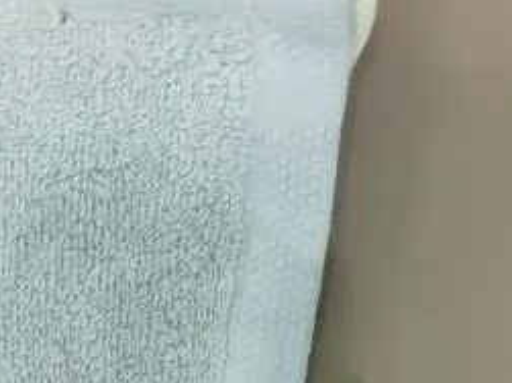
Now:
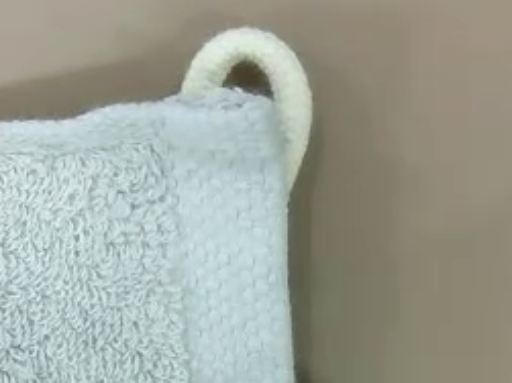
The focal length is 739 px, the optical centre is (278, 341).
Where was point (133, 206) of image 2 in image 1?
[222, 64]
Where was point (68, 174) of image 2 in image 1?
[172, 31]
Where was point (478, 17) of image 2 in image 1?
out of view
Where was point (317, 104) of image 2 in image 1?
[379, 12]
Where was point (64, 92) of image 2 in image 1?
out of view
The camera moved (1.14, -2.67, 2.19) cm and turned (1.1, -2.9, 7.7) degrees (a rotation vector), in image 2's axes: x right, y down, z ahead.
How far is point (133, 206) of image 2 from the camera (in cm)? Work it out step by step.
In image 1: (222, 64)
Lens distortion: too large to triangulate
Depth by eye ≈ 10.7 cm
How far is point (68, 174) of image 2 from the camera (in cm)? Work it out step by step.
In image 1: (172, 31)
Lens distortion: too large to triangulate
Depth by eye ≈ 10.6 cm
